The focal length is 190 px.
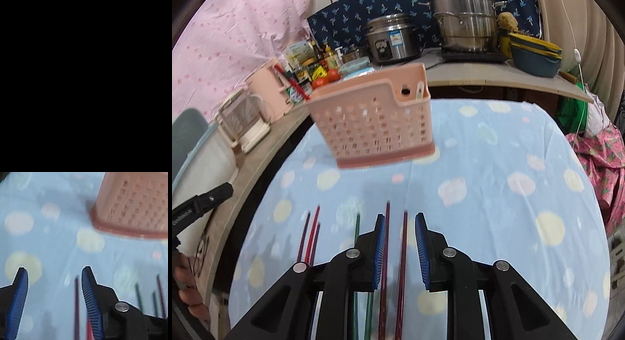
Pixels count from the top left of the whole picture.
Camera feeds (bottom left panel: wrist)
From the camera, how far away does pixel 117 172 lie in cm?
24.3

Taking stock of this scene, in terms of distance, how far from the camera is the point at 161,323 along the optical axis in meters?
0.08

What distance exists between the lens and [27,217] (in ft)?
0.99

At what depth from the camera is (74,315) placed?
0.24 meters

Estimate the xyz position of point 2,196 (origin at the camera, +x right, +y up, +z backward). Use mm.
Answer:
(-153, 109, -318)

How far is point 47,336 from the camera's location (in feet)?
0.71

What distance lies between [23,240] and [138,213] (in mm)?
192

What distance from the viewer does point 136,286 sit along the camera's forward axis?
286 millimetres

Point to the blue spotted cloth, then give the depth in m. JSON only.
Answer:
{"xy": [53, 196], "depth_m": 0.348}

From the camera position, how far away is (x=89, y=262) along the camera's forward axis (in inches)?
11.37

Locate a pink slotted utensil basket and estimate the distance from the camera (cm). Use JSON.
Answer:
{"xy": [142, 196], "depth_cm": 26.9}

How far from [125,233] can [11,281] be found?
21.4 cm

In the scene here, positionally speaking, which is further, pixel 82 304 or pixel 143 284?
pixel 143 284

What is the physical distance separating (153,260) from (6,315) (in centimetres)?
29.5

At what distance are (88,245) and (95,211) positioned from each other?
6.9 cm

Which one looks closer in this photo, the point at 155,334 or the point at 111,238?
the point at 155,334

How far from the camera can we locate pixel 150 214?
0.988ft

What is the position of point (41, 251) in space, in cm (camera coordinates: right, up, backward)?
(-6.4, 0.7, -27.7)

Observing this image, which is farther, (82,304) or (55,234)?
(55,234)
